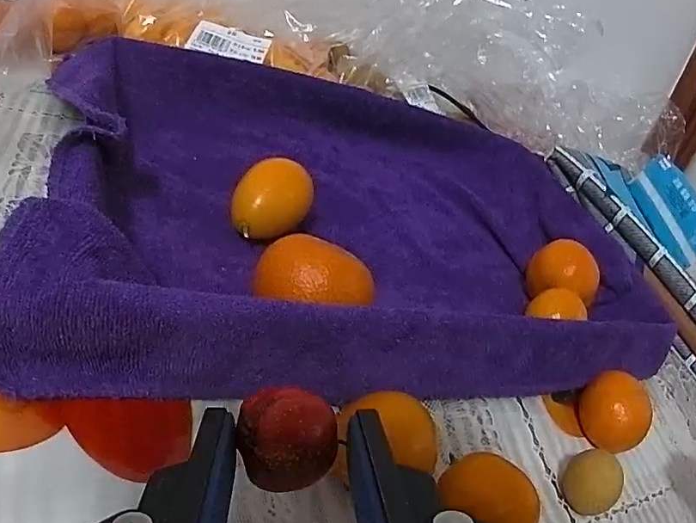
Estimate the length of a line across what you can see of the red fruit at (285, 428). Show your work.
Real size ≈ 2.5 cm
Edge pixels: (283, 388), (290, 491)
Size in the image = √((290 − 283)² + (491 − 388)²) = 103 px
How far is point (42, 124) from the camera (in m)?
0.247
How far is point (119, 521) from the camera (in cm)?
7.6
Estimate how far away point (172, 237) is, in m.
0.210
